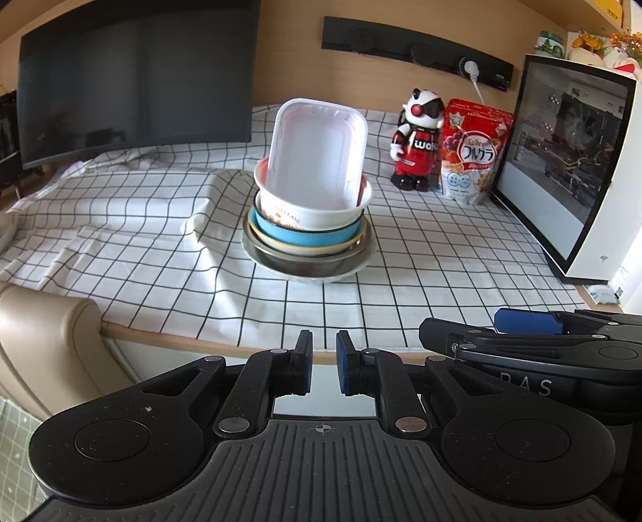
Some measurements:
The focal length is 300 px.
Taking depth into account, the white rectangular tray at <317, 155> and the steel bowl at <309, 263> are 5.8 inches apart.
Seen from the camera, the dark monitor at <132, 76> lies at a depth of 18.7 inches.
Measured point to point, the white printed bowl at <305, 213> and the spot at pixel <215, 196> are 10.2 inches apart.
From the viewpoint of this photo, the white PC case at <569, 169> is 17.2 inches away.
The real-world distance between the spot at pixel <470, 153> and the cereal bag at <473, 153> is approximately 0.6 inches.
